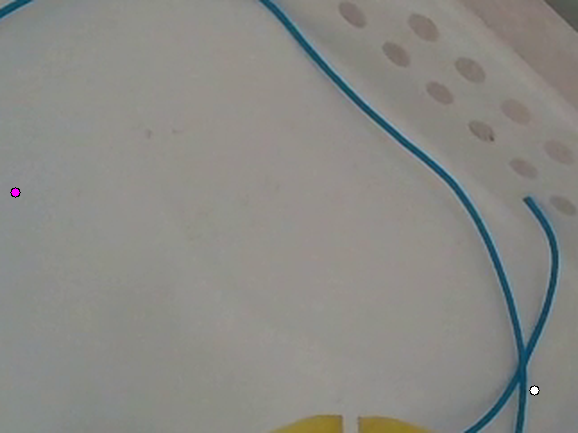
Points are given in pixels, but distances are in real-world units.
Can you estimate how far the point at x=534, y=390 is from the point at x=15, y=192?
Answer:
around 144 mm
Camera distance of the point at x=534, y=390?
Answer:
around 191 mm
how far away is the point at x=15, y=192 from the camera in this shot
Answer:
around 170 mm
